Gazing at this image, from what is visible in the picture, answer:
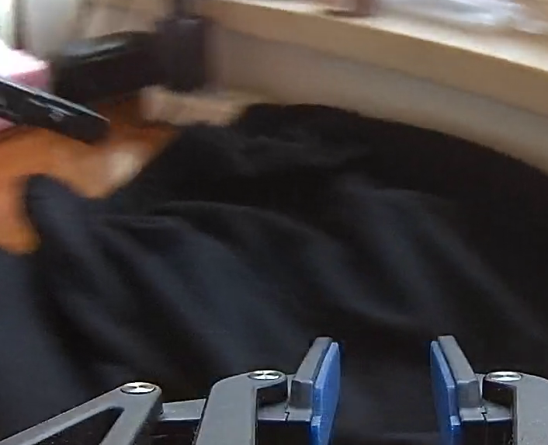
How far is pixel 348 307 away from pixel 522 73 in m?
0.195

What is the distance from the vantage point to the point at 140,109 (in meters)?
0.581

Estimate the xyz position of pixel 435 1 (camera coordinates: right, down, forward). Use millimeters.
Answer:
(124, -178, 427)

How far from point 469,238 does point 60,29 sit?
0.601 meters

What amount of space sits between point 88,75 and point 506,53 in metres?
0.428

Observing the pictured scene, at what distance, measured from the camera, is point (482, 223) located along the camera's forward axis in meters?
0.308

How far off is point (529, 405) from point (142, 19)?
62.3 centimetres

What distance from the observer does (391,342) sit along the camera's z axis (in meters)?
0.248

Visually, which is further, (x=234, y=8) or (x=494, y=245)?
(x=234, y=8)

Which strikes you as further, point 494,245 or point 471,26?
point 471,26

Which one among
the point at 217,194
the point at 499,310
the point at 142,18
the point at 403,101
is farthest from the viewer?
the point at 142,18

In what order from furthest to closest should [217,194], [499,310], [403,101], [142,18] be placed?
1. [142,18]
2. [403,101]
3. [217,194]
4. [499,310]

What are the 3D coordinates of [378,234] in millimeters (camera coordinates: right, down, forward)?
(55, 6, 302)

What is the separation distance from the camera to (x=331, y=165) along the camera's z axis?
1.142ft

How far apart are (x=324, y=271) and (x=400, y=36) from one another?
19.9cm

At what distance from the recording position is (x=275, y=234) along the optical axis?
0.310m

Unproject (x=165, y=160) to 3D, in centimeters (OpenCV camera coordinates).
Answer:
(-7.1, -3.9, 37.1)

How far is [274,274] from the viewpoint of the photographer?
289 mm

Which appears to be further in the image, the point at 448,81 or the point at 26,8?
the point at 26,8

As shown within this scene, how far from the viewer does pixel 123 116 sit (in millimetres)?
563

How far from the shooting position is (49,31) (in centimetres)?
68.1

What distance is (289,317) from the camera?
10.46 inches

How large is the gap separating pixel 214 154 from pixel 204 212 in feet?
0.172
